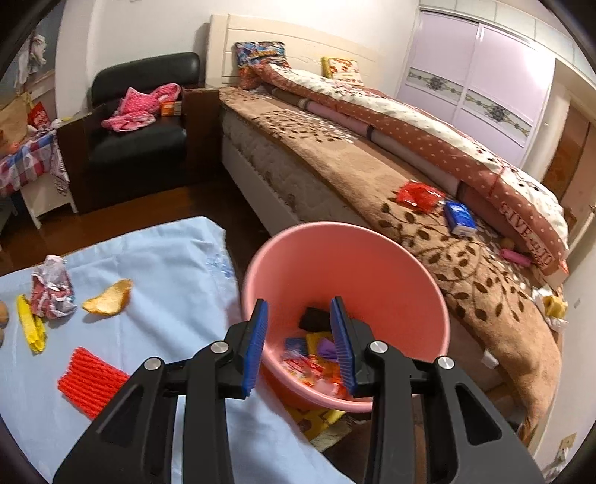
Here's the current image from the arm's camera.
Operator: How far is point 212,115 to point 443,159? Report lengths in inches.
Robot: 42.0 in
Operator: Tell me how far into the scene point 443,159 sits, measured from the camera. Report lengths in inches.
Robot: 17.8 in
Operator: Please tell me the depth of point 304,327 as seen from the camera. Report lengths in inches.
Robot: 15.2 in
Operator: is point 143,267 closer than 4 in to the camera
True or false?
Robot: False
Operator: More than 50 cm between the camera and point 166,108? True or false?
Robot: True
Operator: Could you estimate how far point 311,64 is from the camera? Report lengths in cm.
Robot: 151.9 cm
